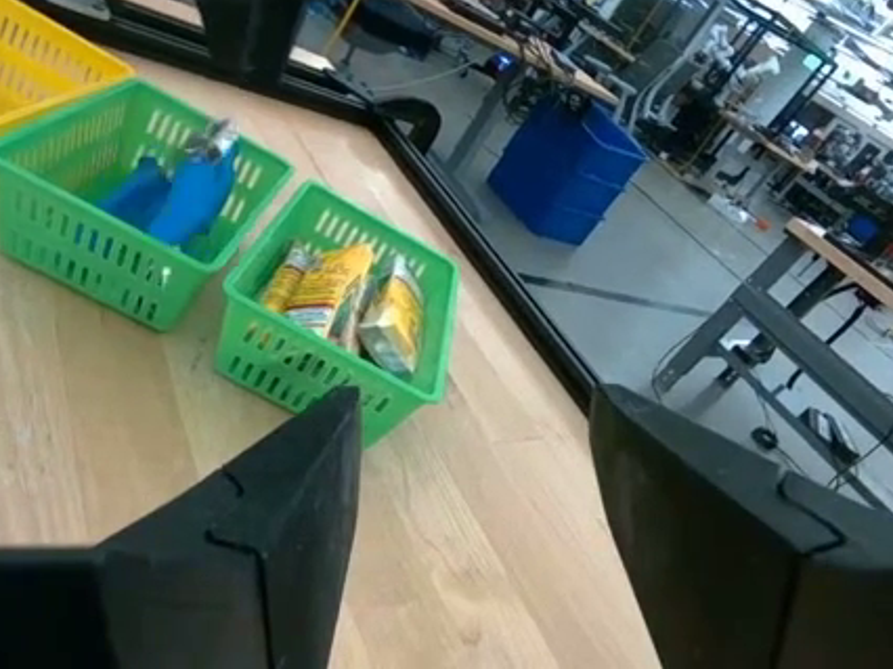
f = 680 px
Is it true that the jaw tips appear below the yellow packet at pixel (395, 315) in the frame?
yep

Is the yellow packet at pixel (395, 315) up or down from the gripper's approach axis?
down

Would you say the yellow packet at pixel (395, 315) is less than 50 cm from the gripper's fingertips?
yep

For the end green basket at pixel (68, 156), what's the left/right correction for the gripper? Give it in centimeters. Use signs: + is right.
-19.3

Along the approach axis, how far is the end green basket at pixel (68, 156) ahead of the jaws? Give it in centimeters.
26.6

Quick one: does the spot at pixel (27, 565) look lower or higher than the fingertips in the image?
lower

